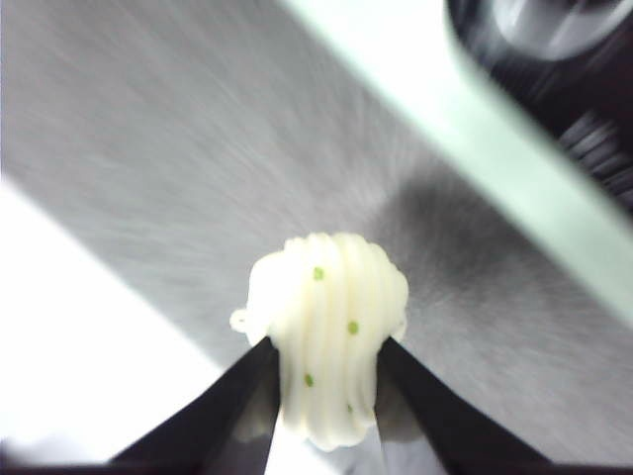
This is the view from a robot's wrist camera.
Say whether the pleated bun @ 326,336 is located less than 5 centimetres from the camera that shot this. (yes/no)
No.
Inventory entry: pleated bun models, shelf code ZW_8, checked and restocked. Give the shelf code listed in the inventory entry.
The shelf code is ZW_8.
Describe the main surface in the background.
It is a plain grey surface that looks blurred.
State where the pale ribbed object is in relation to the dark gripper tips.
Between the gripper tips
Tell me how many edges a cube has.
A cube has twelve edges.
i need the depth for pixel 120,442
24.0 centimetres.
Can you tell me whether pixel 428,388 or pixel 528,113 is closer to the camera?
Pixel 428,388.
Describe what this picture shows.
A blurry close-up shows a pale cream, ribbed, bun-like object with small green specks at the dark tips of a gripper, above a grey surface with pale edges on either side.
